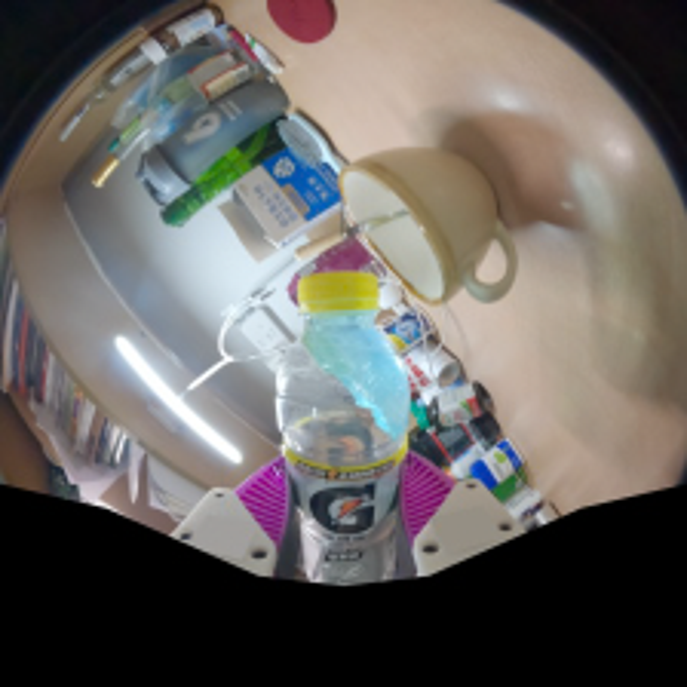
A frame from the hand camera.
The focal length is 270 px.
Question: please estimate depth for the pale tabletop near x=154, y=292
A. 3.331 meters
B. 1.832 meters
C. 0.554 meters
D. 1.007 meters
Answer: C

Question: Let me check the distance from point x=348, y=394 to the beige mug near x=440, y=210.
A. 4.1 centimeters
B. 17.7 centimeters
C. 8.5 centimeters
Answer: C

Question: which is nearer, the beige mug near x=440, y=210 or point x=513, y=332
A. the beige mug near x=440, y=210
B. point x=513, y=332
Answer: A

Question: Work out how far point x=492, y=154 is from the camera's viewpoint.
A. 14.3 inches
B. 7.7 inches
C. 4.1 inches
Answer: C

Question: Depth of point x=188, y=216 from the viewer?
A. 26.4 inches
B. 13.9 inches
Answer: B

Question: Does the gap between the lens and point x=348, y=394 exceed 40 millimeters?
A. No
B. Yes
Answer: B

